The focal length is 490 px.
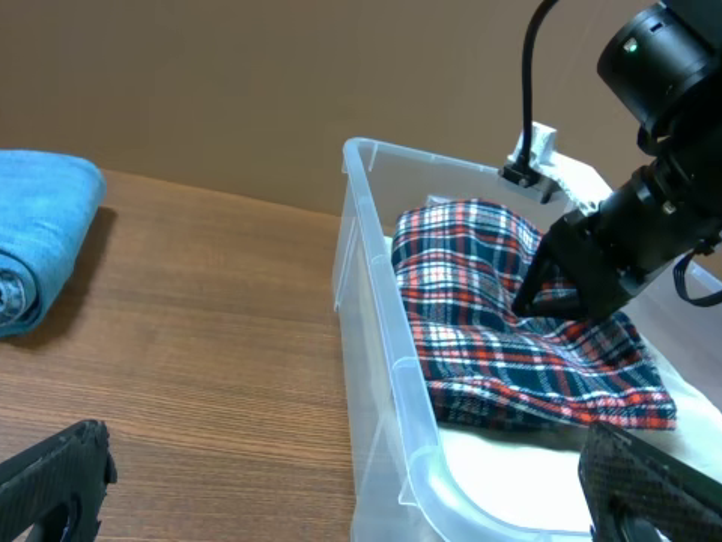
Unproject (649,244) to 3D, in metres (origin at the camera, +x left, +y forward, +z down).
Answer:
(-0.175, 0.299, -0.016)

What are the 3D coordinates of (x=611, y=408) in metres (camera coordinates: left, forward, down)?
(-0.147, 0.288, 0.081)

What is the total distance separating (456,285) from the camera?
0.364 meters

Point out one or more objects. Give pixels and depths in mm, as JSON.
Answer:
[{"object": "plain tan-brown backdrop", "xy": [167, 76], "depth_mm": 518}]

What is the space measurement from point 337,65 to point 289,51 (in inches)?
2.06

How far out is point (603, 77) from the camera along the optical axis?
313 mm

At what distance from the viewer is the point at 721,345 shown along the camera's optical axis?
340mm

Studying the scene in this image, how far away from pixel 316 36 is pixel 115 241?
288 mm

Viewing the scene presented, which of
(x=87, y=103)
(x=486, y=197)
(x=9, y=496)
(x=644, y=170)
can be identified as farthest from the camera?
(x=87, y=103)

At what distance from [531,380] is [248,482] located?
177mm

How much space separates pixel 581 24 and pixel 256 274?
42.2 cm

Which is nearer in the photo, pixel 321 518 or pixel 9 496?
pixel 9 496

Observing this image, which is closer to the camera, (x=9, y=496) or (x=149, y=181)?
(x=9, y=496)

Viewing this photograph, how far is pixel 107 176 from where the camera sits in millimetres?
552

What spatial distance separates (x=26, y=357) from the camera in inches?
11.98

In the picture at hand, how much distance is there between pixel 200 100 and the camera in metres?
0.533

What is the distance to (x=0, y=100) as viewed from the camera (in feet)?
1.709

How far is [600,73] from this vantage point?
0.316 metres
